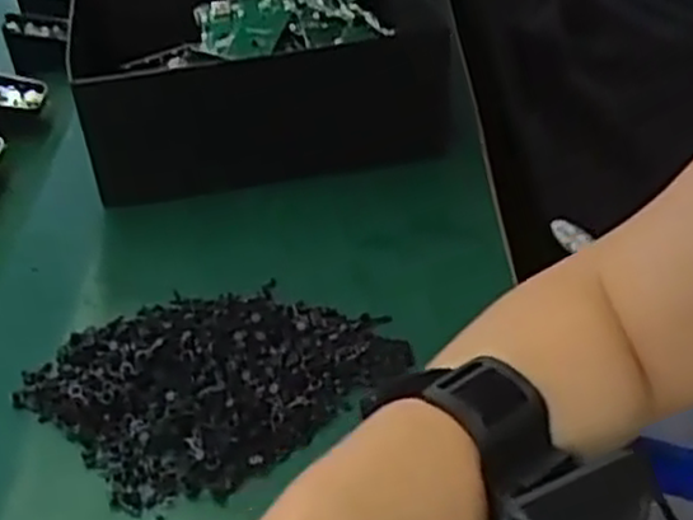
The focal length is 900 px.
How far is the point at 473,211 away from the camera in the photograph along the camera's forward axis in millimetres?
551

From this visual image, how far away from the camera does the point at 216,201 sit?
572 millimetres

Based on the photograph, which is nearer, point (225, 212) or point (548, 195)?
point (225, 212)

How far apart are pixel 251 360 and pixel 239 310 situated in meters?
0.036

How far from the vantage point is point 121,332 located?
46.2 cm

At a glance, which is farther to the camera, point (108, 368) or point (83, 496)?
point (108, 368)

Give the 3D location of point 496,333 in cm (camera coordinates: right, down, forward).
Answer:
(6.0, 3.0, 36.1)

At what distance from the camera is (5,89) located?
66.5cm

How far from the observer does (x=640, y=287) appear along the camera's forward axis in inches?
13.88

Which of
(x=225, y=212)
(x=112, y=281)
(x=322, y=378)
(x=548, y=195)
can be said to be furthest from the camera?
(x=548, y=195)

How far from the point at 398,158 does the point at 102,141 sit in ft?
0.608

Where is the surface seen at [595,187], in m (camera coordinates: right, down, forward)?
(0.225, -0.065, 0.820)

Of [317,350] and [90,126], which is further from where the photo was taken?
[90,126]

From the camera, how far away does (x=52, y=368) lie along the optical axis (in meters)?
0.448

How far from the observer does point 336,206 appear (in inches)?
22.32

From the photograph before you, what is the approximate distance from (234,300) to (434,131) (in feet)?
0.610

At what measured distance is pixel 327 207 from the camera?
0.569m

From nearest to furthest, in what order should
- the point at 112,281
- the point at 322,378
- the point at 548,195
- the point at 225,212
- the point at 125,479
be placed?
the point at 125,479 → the point at 322,378 → the point at 112,281 → the point at 225,212 → the point at 548,195

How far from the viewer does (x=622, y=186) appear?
814 mm

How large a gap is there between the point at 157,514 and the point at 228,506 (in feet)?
0.101

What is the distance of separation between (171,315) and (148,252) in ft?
0.269

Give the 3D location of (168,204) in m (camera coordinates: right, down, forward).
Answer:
(-0.112, -0.035, 0.568)

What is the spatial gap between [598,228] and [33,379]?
0.545m
